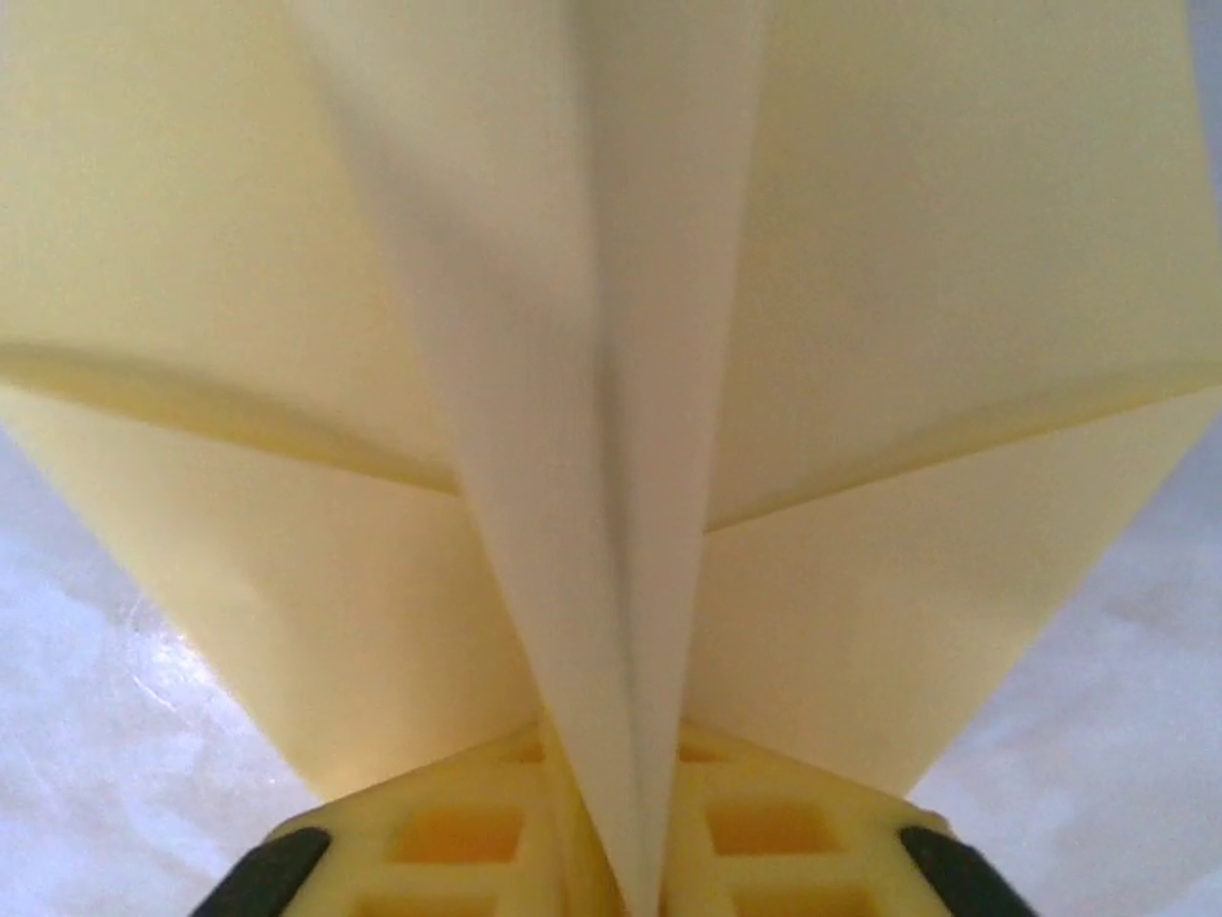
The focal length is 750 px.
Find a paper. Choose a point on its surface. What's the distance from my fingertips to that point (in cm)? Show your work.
Where the fingertips would meet: at (616, 750), depth ≈ 9.3 cm
Paper: at (379, 285), depth ≈ 7.8 cm
Forward = object depth - fingertip depth = 7.8 - 9.3 = -1.5 cm
Right of the fingertips ≈ -2.5 cm
Down from the fingertips ≈ -5.4 cm
Distance = sqrt(forward^2 + right^2 + down^2) = sqrt((-1.5)^2 + (-2.5)^2 + (-5.4)^2) = 6.1 cm
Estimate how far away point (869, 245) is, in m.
0.078
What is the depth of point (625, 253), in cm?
7.4
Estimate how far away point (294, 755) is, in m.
0.093
